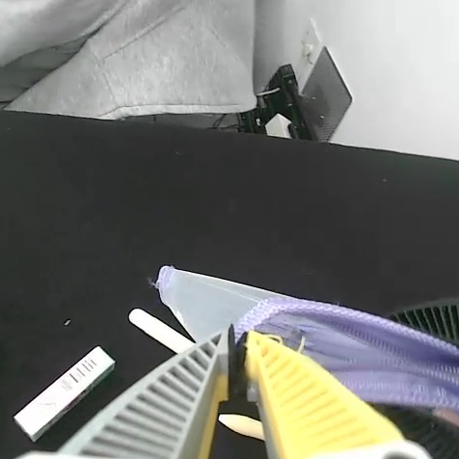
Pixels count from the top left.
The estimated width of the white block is 0.7 inches.
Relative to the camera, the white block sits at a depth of 10.5 inches.
